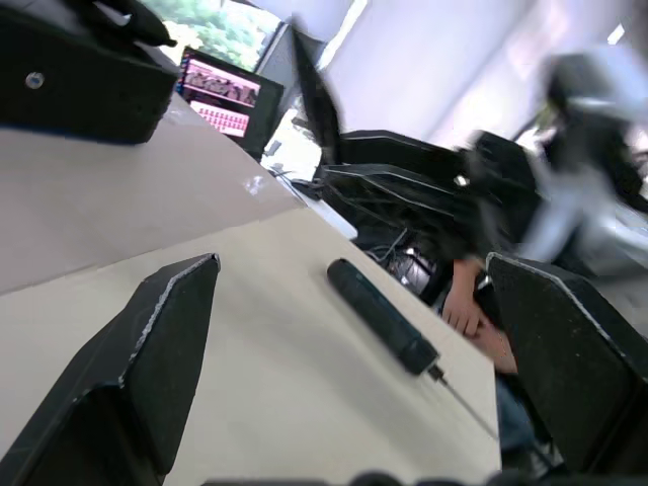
Sanity check: how long is the screwdriver really? [centimetres] Number only.
16.4
The screwdriver: how wide? [centimetres] Number only.
3.6
Range to the screwdriver? [centimetres] Number only.
45.3
